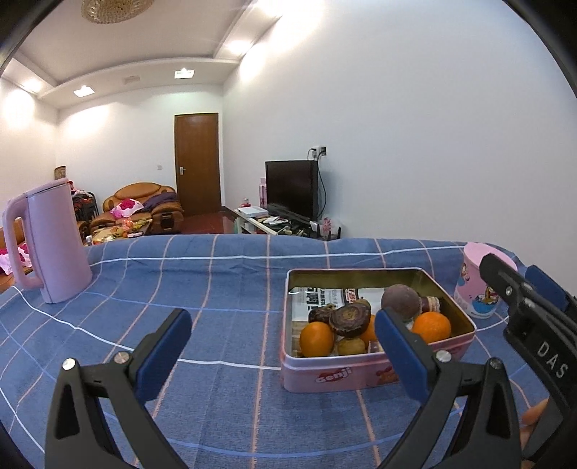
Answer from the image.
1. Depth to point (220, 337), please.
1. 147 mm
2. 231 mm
2.
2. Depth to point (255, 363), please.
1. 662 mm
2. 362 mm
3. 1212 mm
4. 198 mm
4.
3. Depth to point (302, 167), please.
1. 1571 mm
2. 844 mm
1.
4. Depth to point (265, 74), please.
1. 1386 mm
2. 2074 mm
2.
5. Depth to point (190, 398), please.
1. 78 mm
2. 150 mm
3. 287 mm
2.
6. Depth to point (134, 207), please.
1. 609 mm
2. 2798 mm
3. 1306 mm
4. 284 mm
2.
